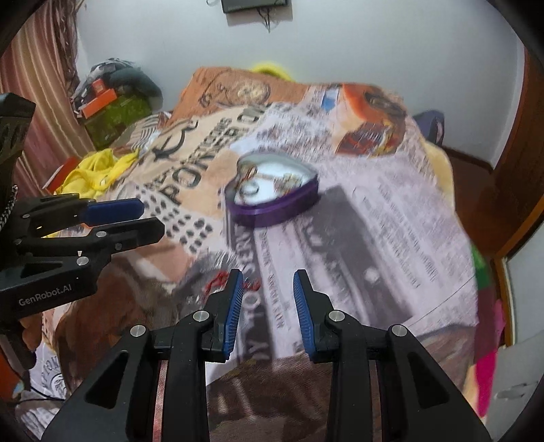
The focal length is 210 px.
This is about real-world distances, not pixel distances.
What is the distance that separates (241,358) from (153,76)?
6.185 ft

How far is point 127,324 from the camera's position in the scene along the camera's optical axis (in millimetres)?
132

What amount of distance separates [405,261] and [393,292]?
0.04 m

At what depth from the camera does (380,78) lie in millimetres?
954

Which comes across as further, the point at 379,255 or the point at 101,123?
the point at 101,123

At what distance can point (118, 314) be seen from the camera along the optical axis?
0.447ft

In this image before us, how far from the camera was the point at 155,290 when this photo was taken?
0.16 meters

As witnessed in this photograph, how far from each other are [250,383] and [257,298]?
0.07 meters

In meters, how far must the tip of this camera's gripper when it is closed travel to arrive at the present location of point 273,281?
0.04

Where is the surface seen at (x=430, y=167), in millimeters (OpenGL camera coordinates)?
(323, 112, -304)

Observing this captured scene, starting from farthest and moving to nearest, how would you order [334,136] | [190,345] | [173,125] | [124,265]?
1. [173,125]
2. [334,136]
3. [124,265]
4. [190,345]

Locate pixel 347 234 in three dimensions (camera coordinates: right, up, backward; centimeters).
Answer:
(7.9, -0.9, -19.1)

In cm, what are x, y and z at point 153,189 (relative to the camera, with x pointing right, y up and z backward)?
(-15.1, 4.7, -25.1)

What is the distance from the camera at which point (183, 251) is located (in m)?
0.20

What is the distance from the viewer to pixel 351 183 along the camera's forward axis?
0.787 feet

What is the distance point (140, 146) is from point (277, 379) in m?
1.03

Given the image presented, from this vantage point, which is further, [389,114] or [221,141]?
[389,114]

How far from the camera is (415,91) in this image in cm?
92.3

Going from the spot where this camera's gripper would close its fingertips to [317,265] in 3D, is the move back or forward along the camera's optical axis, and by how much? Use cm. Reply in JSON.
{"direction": "forward", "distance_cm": 4.5}

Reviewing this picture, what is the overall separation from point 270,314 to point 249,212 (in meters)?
0.10

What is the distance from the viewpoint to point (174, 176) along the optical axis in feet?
0.88

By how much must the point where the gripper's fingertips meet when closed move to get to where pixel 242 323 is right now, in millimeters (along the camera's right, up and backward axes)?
(-19, -40, -20)

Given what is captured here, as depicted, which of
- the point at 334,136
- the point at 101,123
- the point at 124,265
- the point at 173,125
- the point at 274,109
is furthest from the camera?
the point at 101,123

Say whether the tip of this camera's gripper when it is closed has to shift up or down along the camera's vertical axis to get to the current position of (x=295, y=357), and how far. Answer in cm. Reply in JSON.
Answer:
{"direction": "down", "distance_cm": 5.6}

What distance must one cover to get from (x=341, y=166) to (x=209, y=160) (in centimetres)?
18.1

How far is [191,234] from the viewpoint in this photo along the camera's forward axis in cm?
21.7

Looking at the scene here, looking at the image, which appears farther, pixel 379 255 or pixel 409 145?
pixel 409 145
